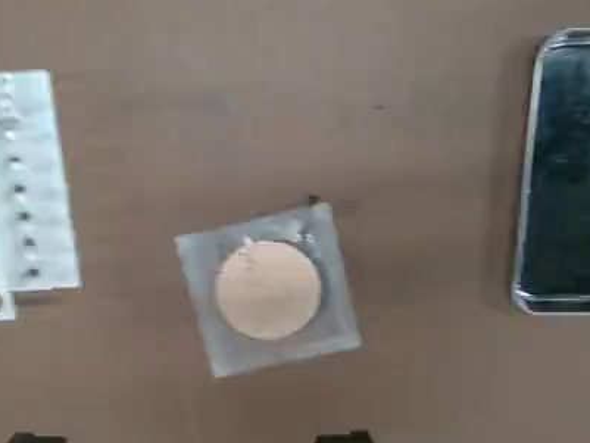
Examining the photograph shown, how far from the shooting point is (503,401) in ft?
2.030

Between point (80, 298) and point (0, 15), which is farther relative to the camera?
point (80, 298)

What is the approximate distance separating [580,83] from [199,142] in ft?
1.162

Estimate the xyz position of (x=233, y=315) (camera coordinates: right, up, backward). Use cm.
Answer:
(-5.1, -7.7, -45.8)

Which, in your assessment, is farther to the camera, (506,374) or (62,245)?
(506,374)

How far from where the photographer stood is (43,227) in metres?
0.560

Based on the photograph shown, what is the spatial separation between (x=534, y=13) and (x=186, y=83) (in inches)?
12.60

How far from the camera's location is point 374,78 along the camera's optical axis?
551 millimetres

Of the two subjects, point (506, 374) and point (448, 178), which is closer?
point (448, 178)

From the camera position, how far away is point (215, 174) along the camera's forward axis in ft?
1.845

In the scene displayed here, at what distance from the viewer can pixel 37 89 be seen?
0.537 m

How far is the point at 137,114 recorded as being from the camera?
0.549 metres

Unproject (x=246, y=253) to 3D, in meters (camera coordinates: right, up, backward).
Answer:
(-0.039, -0.026, -0.449)

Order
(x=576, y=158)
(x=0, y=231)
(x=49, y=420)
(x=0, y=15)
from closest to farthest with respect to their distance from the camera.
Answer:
1. (x=0, y=231)
2. (x=0, y=15)
3. (x=576, y=158)
4. (x=49, y=420)

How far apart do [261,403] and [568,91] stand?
430 millimetres

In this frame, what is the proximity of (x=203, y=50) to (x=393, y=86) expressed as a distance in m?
0.180

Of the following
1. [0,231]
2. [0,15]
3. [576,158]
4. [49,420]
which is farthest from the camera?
[49,420]

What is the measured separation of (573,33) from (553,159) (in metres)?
0.111

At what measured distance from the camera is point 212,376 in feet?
1.980

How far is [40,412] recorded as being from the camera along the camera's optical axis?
606mm

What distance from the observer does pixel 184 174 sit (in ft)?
1.841

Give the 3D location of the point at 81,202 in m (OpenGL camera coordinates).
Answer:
(-0.217, 0.020, -0.563)

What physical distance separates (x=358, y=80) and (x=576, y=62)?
19.4cm
